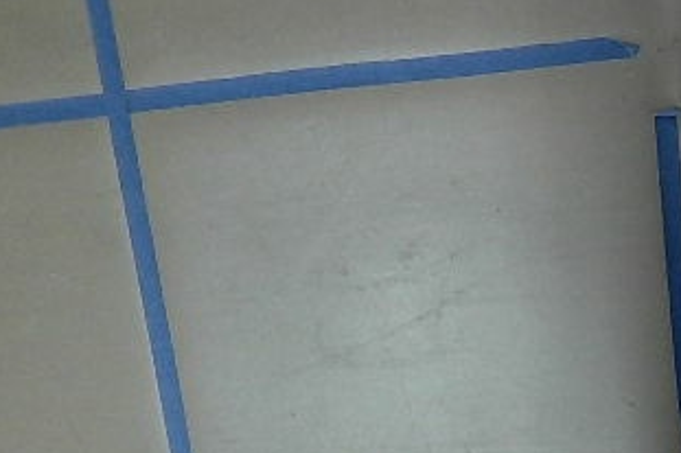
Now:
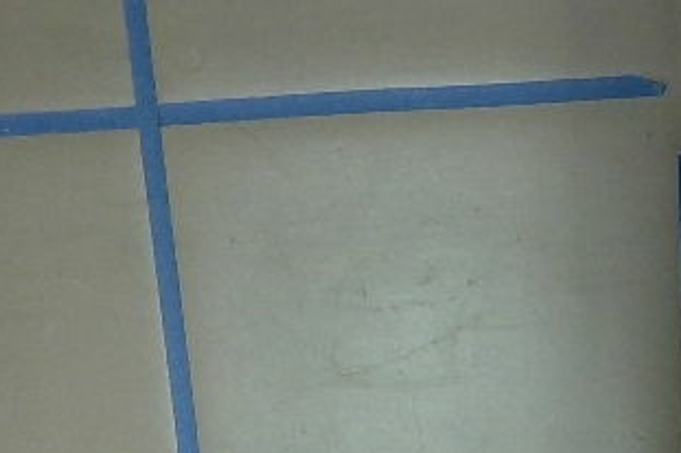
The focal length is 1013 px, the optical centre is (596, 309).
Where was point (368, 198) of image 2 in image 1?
[345, 175]
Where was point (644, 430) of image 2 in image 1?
[635, 395]
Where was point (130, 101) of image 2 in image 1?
[97, 88]
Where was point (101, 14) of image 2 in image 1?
[63, 1]
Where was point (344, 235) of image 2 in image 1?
[322, 214]
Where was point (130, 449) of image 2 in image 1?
[120, 440]
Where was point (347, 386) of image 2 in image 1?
[333, 366]
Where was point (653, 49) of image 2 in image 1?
[624, 10]
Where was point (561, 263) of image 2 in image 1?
[543, 232]
